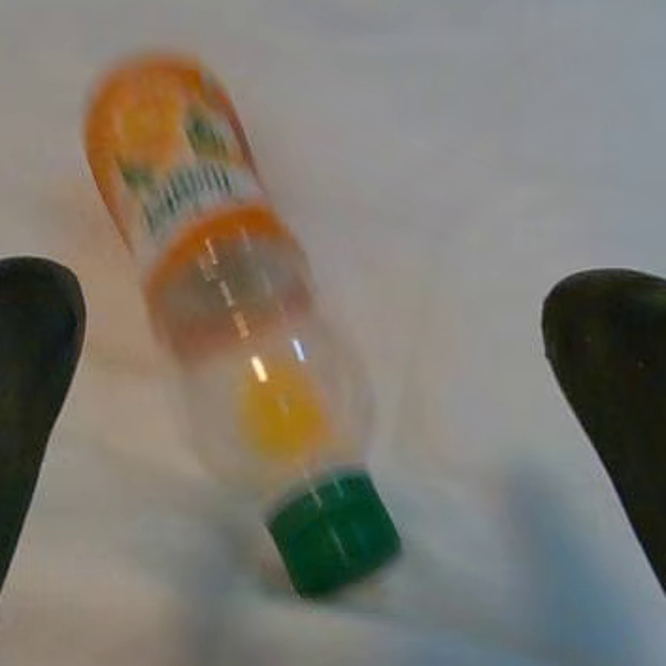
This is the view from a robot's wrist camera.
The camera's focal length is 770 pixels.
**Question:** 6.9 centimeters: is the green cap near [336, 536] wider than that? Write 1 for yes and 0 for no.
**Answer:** 0

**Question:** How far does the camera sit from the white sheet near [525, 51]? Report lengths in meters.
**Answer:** Around 0.311 meters.

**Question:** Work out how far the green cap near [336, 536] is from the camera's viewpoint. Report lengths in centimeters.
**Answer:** Approximately 19.3 centimeters.

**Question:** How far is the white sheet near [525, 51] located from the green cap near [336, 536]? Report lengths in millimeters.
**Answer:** They're about 208 millimeters apart.

